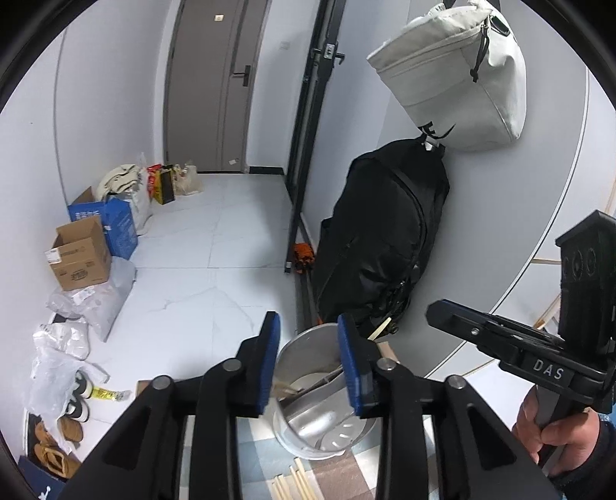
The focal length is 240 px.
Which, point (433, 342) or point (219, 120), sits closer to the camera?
point (433, 342)

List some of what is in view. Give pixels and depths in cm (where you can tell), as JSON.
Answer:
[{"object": "chopstick", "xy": [379, 329], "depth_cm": 21.7}, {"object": "metal holder", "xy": [308, 384]}]

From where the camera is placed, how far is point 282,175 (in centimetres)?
226.7

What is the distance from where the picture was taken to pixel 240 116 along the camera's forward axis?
1820 millimetres

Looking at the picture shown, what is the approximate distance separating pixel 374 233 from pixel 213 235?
1.132 m

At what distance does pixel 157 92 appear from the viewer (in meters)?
1.377

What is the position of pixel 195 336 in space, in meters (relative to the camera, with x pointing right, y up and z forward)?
(-0.421, -0.277, 0.790)

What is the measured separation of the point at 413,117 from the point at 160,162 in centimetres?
236.8

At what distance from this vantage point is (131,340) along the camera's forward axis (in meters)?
0.688

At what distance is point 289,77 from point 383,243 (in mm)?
2092

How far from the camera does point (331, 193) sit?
1.022 m

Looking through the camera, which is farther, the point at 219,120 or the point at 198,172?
the point at 198,172

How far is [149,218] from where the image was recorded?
130.2cm

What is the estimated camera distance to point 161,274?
38.79 inches

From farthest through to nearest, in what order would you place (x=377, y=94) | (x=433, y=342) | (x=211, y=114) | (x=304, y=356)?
(x=211, y=114)
(x=377, y=94)
(x=433, y=342)
(x=304, y=356)

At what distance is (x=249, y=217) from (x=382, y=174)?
1.264 metres

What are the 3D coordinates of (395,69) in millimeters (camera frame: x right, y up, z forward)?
(108, 239, 203)

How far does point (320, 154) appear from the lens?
112.0cm
